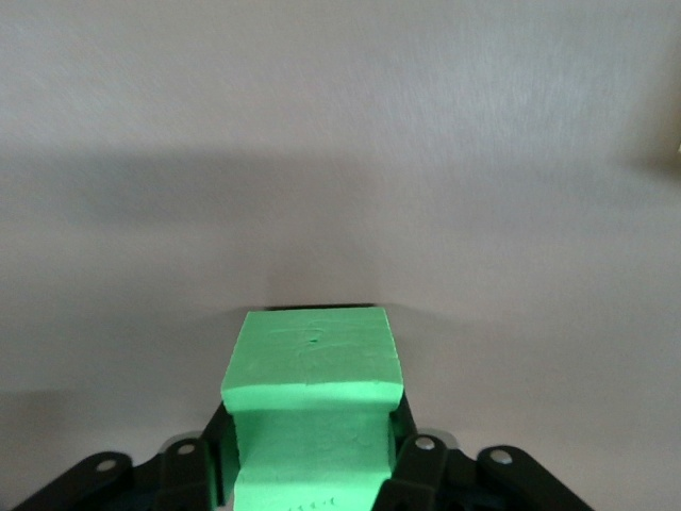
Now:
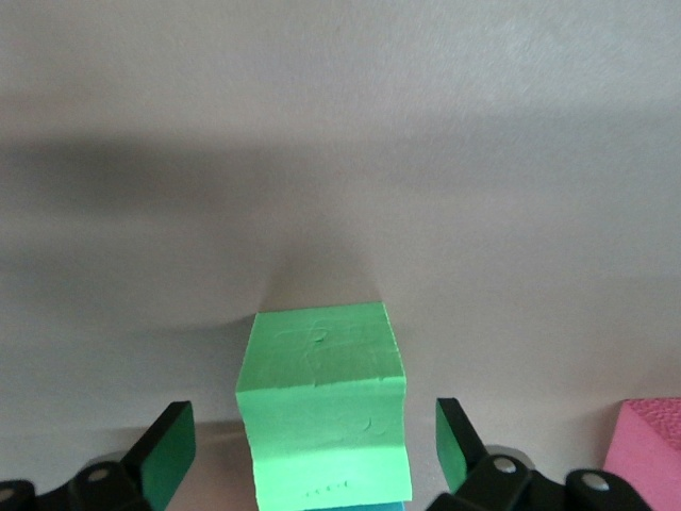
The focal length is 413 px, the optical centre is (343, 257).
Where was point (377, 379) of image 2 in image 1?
moved
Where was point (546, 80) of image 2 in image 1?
[85, 237]
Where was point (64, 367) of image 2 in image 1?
out of view
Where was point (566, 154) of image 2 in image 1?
[121, 301]
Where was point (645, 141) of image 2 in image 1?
[193, 294]
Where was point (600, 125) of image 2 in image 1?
[147, 278]
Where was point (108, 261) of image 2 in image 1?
out of view
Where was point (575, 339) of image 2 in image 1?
hidden
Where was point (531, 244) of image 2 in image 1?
[107, 377]
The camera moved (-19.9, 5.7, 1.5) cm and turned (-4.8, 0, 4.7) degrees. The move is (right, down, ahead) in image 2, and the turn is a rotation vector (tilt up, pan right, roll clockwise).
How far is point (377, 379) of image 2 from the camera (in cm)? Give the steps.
In image 1: it moved, so can't triangulate
Depth ≈ 14.3 cm
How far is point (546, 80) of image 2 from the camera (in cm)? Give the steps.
In image 1: (85, 237)
Lens distortion: small
Without the rotation = (85, 237) rotated by (4.8, 0, -4.7) degrees = (81, 224)
Disparity in x = 81 - 546 = -465 px
Pixels from centre = 81 - 343 = -262 px
Depth = (focal length * move right - pixels from centre * move ahead) / disparity = (413 * (-19.9) - (-262) * 1.5) / (-465) = (-8218.7 - (-393)) / (-465) = -7825.7 / (-465) = 16.8 cm
